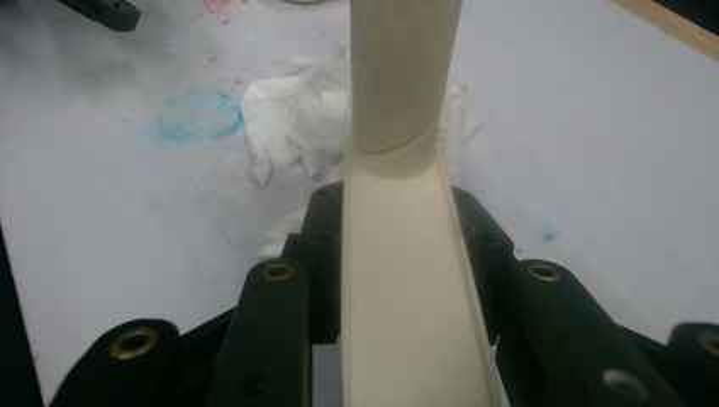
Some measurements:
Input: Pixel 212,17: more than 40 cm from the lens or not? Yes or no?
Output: no
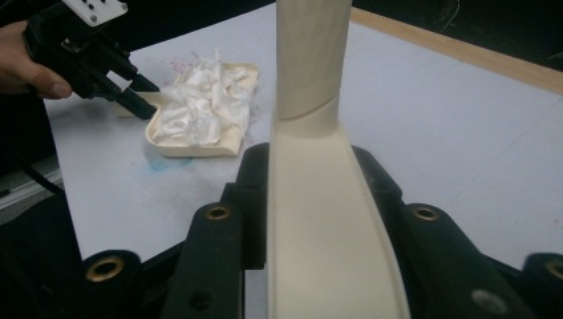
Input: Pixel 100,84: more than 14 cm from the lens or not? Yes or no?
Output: yes
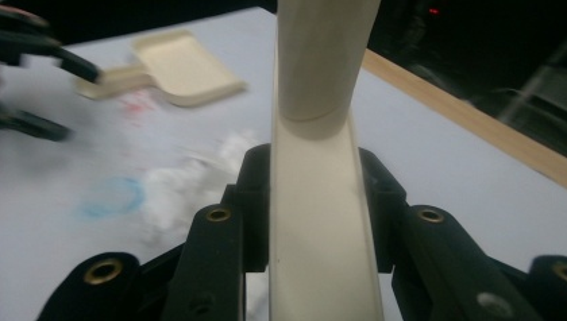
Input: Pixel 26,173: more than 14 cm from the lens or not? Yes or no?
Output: yes
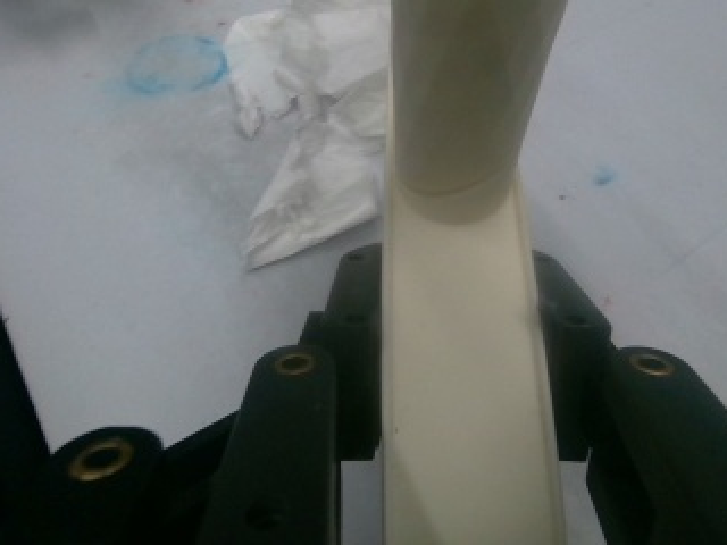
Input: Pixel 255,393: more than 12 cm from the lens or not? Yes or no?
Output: no
